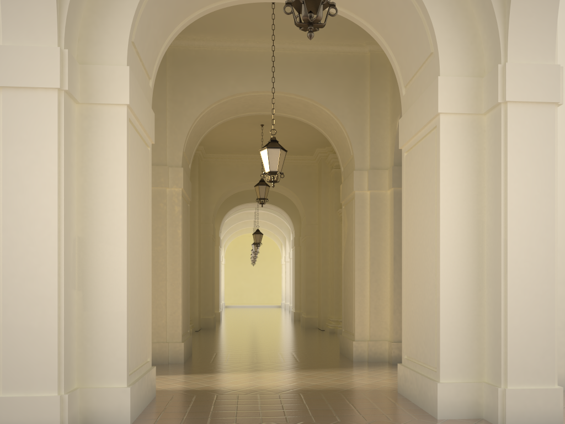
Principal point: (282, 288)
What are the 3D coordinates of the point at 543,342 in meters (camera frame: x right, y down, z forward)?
(2.88, 0.58, 5.35)

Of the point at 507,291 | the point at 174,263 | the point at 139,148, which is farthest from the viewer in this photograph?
the point at 174,263

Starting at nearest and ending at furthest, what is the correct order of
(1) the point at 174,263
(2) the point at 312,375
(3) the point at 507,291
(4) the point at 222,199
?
1. (3) the point at 507,291
2. (2) the point at 312,375
3. (1) the point at 174,263
4. (4) the point at 222,199

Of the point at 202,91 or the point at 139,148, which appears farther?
the point at 202,91

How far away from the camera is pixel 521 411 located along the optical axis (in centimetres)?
529

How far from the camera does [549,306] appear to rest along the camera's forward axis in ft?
17.5

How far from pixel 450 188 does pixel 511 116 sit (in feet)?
3.19

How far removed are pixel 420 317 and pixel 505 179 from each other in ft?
6.42

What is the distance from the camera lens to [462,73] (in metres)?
5.69

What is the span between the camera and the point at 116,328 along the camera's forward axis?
540 centimetres

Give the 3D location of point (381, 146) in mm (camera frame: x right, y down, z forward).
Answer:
(2069, -2977, 10096)

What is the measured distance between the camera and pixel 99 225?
17.7ft

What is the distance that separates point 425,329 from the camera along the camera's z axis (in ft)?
20.2

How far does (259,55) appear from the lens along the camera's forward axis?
10.0 metres

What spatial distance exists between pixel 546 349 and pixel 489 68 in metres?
3.28

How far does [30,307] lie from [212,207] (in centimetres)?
1382

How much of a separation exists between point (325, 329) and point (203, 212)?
6370mm

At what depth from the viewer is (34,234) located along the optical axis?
4.96m

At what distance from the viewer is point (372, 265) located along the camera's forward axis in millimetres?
10082

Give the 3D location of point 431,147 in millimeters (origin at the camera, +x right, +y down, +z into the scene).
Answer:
(1828, -1738, 5940)

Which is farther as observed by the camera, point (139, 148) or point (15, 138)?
point (139, 148)

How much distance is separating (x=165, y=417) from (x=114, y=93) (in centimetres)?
373

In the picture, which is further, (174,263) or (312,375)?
(174,263)
